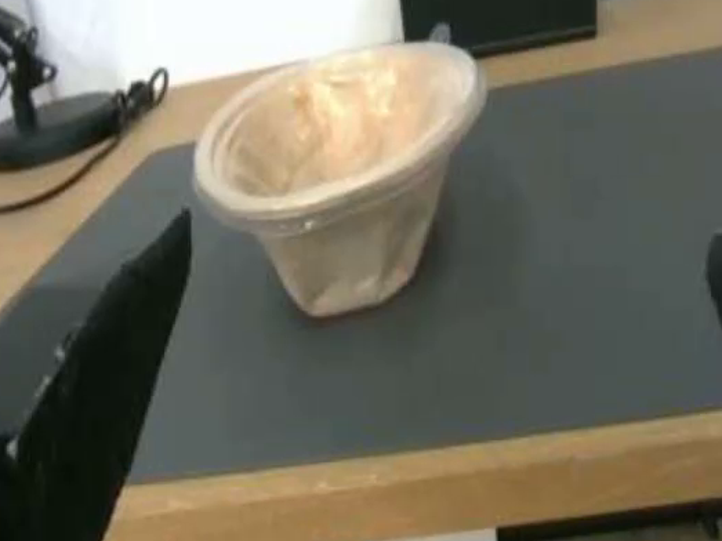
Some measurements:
**Question:** Of the two, the spot at pixel (55, 439) and the dark mat @ (700, 170), which is closest to the camera?
Options: the dark mat @ (700, 170) | the spot at pixel (55, 439)
**Answer:** the spot at pixel (55, 439)

**Question:** Please verify whether the lens is less than 220 mm from the spot at pixel (95, 341).
Options: Yes | No
**Answer:** Yes

**Question:** how much further back is the spot at pixel (159, 44) compared to the spot at pixel (526, 13)
Options: 73 mm | 104 mm | 213 mm | 149 mm
**Answer:** 213 mm

**Question:** Does the camera see the spot at pixel (681, 153) from a shorter distance than the spot at pixel (210, 480)?
Options: No | Yes
**Answer:** No

**Question:** Report the depth value at the spot at pixel (450, 381).
Options: 292 mm | 62 mm | 135 mm | 29 mm
**Answer:** 292 mm

